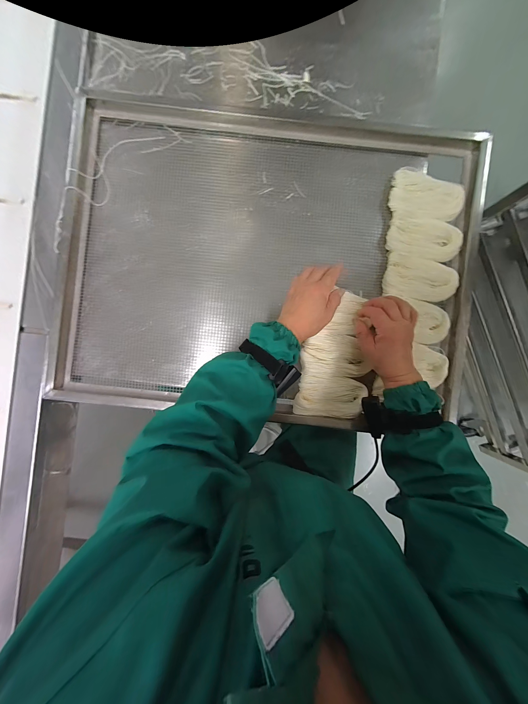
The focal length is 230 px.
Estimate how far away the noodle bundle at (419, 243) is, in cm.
46.5
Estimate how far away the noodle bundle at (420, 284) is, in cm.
46.7
